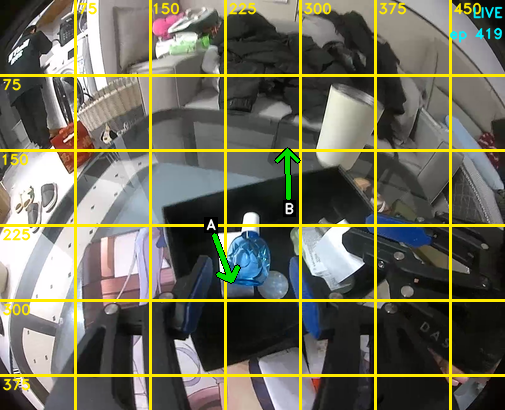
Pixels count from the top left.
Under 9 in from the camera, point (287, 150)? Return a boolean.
false
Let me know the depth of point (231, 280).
4.9 in
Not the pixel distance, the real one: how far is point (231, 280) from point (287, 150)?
11.1 in
